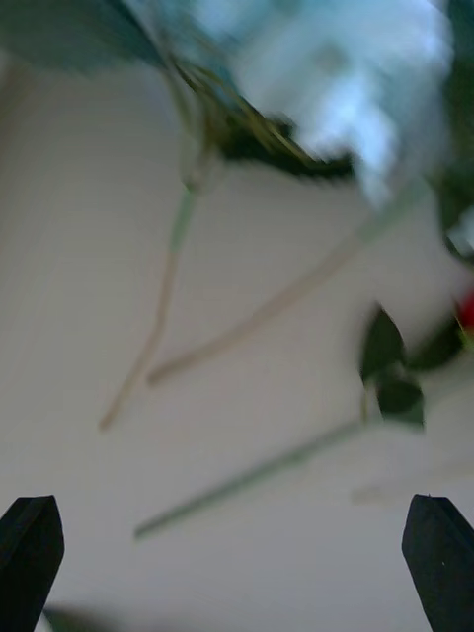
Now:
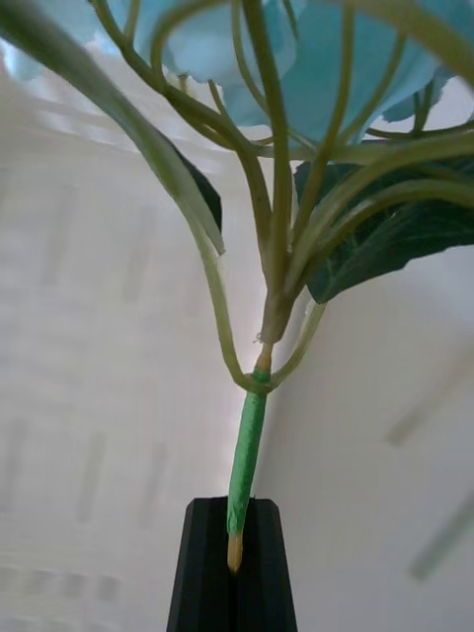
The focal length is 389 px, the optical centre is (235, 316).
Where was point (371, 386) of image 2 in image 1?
[139, 298]
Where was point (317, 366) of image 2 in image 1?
[59, 239]
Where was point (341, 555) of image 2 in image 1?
[47, 492]
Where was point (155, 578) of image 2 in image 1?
out of view
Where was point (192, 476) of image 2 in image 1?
out of view
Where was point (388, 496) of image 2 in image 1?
[129, 446]
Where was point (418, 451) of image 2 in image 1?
[186, 407]
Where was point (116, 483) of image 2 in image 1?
out of view
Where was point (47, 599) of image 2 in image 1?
out of view
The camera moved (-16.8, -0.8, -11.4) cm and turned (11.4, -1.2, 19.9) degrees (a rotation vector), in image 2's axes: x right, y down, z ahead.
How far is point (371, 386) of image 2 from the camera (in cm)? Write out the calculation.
Match in image 1: (139, 298)
Lens distortion: small
Corrected for the turn = (139, 298) rotated by (-11.4, 1.2, -19.9) degrees = (159, 407)
Shift in x = 159 - 371 = -212 px
Pixels from centre = 159 - 235 = -76 px
Depth = (focal length · move right - pixels from centre · move ahead) / shift = (389 · (-16.8) - (-76) · (-11.4)) / (-212) = (-6535.2 - 866.4) / (-212) = -7401.6 / (-212) = 34.9 cm
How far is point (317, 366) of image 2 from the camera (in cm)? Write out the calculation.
Match in image 1: (59, 239)
Lens distortion: small
Corrected for the turn = (59, 239) rotated by (-11.4, 1.2, -19.9) degrees = (67, 378)
Shift in x = 67 - 317 = -250 px
Pixels from centre = 67 - 235 = -168 px
Depth = (focal length · move right - pixels from centre · move ahead) / shift = (389 · (-16.8) - (-168) · (-11.4)) / (-250) = (-6535.2 - 1915.2) / (-250) = -8450.4 / (-250) = 33.8 cm
